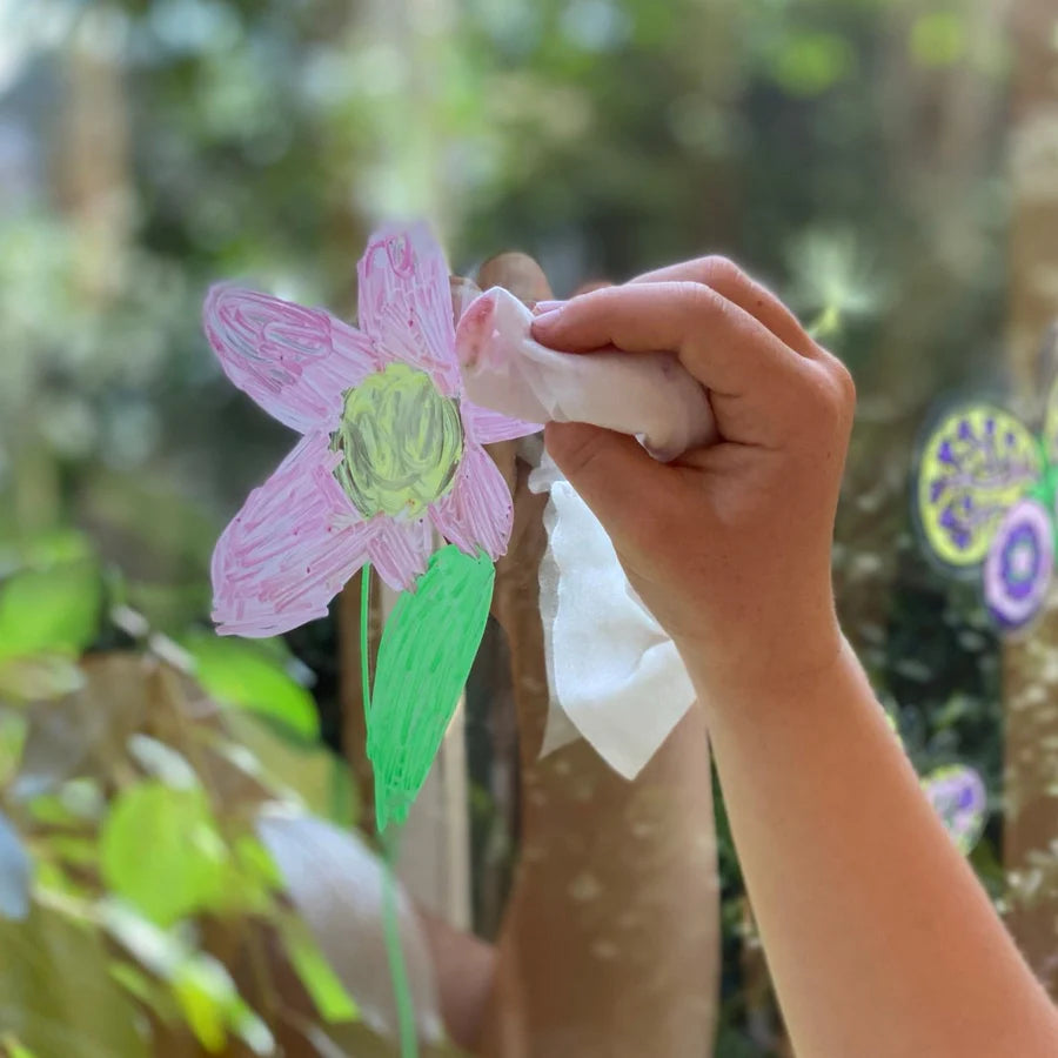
Q1. open gripper how much for the window art flower at pixel (355, 440), in centimetres? Digits only.
A1. 9.2

Q2. Depth of the window art flower at pixel (355, 440) from the viewer, in centimetres? Digits only.
A2. 41.0

